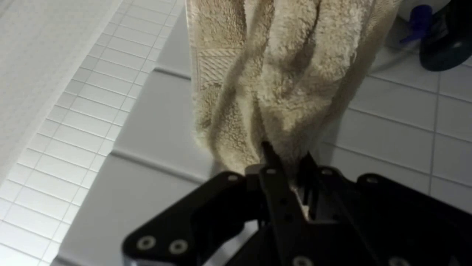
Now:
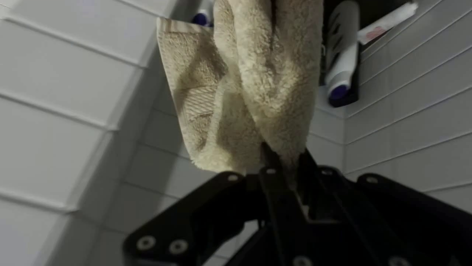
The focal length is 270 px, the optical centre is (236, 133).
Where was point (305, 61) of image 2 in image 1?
moved
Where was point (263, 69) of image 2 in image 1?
moved
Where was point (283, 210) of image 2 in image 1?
on the gripper
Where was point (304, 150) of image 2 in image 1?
on the gripper
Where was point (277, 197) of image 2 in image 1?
on the gripper
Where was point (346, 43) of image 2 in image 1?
out of view
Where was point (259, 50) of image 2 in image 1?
moved
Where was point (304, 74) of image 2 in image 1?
moved
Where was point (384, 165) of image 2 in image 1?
out of view
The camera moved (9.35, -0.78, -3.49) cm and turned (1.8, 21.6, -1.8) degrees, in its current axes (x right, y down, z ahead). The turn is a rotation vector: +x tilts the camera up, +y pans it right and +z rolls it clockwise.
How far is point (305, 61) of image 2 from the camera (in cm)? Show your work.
Same point in image 1: it moved, so can't triangulate
Depth ≈ 15.2 cm
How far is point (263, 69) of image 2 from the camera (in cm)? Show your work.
Same point in image 1: it moved, so can't triangulate
Depth ≈ 16.1 cm
